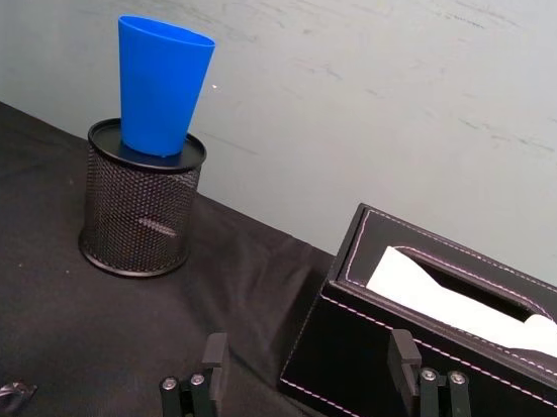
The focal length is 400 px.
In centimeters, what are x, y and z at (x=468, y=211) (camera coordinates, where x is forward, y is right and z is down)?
(66.0, 31.7, 0.5)

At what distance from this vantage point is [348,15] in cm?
60.5

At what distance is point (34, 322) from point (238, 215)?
0.23m

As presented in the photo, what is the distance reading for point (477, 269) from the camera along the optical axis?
28.2 cm

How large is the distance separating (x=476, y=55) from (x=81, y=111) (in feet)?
2.43

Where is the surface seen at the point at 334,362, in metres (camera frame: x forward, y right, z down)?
(0.232, 0.033, 0.091)

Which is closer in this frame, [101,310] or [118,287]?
[101,310]

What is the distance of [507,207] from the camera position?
639 mm

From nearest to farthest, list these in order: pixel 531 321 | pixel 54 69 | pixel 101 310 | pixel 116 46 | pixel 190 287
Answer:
pixel 531 321, pixel 101 310, pixel 190 287, pixel 116 46, pixel 54 69

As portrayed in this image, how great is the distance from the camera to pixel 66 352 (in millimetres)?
233

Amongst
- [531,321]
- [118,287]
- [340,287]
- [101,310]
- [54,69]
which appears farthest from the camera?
[54,69]

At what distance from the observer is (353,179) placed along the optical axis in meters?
0.70

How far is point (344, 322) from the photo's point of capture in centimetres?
21.8

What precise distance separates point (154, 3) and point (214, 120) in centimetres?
22.2

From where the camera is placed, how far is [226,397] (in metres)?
0.24

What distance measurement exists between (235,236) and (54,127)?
0.27 metres

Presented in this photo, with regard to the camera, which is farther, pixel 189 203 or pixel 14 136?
pixel 14 136

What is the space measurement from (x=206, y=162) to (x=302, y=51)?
27.7cm

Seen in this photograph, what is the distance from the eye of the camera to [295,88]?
0.67m

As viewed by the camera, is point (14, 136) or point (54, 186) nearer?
point (54, 186)

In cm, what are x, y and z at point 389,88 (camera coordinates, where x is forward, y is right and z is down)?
(62.6, 17.5, -18.9)

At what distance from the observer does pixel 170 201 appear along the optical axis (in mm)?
281

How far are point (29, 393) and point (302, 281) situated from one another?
8.65 inches
